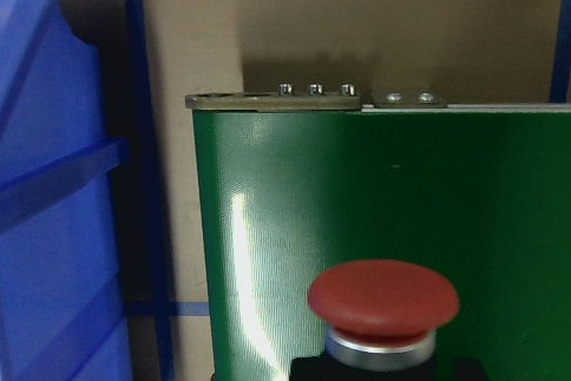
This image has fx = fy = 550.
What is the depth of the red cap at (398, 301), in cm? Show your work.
Real span ≈ 3.9 cm
Edge pixels: (310, 288), (457, 311)
Span in pixels = √((457 − 310)² + (311 − 288)²) = 149 px
Distance from the camera = focal length × real span ÷ span in pixels = 550 × 3.9 ÷ 149 = 14.4 cm
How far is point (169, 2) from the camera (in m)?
0.302
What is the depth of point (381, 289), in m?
0.142
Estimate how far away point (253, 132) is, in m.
0.251
